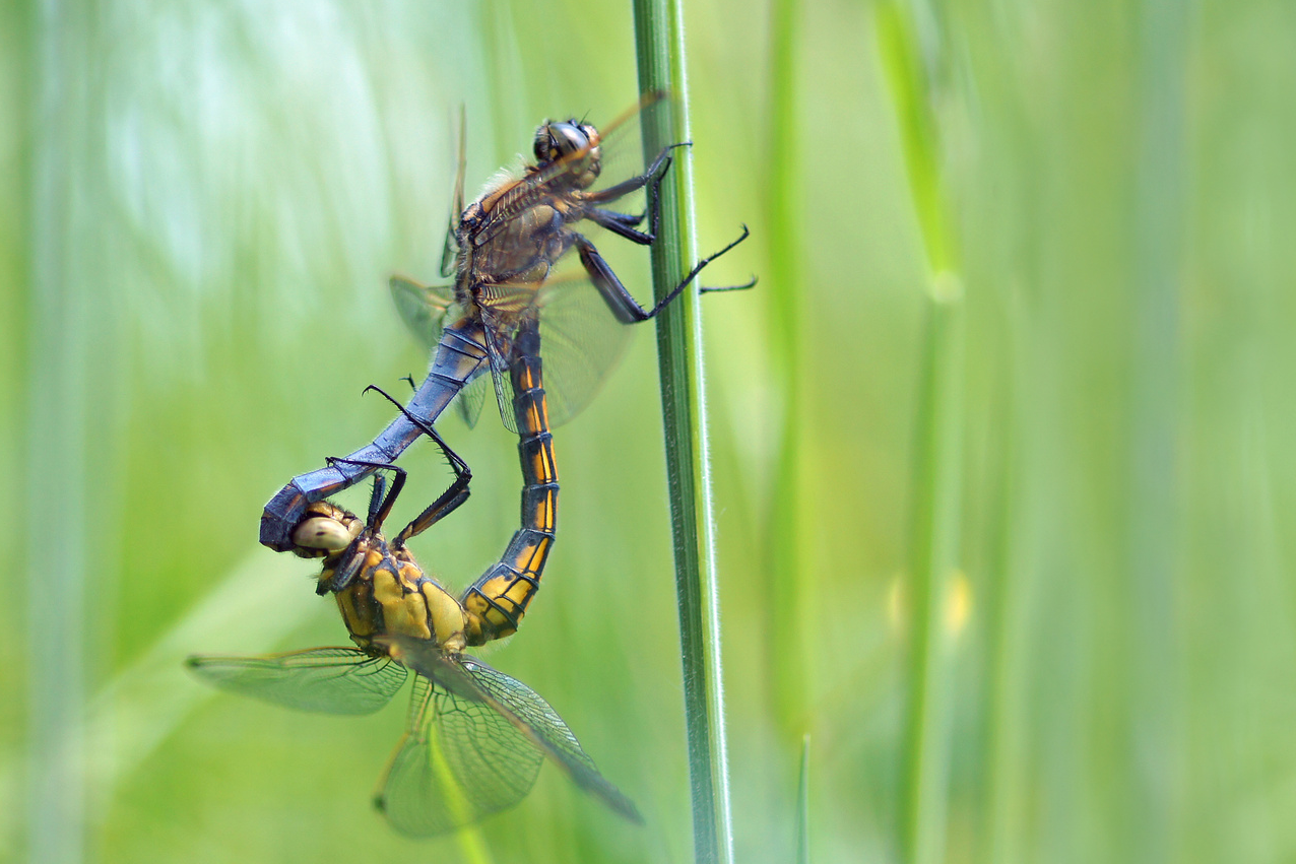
[request] From this vantage point, how far off is the mating dragonfly pair in mm? Just the number.
[reply] 120
[request] At what distance from the camera does the dragonfly at (431, 643) appear in mm? Just the number.
[reply] 115
[request] Give me the range from the camera to the spot at pixel (613, 177). Answer in mm. Just the number.
[reply] 104
[request] I'd like to know how much farther the spot at pixel (403, 128) is than the spot at pixel (551, 378) from where the camera is. Answer in mm. Just the number.
[reply] 46
